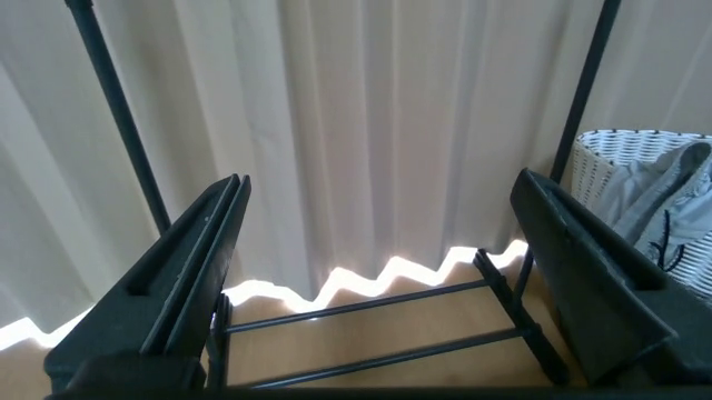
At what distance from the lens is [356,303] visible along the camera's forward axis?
38.88 inches

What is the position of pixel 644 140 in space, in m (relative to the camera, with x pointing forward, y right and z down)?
(0.779, 0.631, -0.129)

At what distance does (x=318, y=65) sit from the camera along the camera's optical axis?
709mm

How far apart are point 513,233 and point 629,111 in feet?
1.35

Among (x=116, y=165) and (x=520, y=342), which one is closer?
(x=116, y=165)

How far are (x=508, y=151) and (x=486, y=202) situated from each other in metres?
0.16

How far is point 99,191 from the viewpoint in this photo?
2.501 feet

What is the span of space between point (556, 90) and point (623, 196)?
0.32 m

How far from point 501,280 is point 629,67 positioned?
59.0cm

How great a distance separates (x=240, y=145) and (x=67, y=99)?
310mm

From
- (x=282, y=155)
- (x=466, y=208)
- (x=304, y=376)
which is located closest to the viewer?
(x=282, y=155)

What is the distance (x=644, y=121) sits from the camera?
2.938 feet

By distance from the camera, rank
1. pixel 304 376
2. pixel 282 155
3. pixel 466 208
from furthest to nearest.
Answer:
pixel 466 208 > pixel 304 376 > pixel 282 155

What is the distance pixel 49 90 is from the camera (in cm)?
63.1

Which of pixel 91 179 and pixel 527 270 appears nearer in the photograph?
pixel 91 179

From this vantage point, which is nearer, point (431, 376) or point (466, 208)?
point (431, 376)

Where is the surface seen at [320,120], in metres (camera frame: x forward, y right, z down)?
(0.777, -0.067, -0.170)

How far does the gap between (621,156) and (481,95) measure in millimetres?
342

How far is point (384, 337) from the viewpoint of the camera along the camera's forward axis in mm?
905

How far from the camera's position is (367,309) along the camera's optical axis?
0.97 metres

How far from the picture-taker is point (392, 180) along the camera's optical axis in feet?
2.96

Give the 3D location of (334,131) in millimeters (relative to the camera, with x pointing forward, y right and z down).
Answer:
(783, -39, -148)

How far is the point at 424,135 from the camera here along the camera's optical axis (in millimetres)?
822
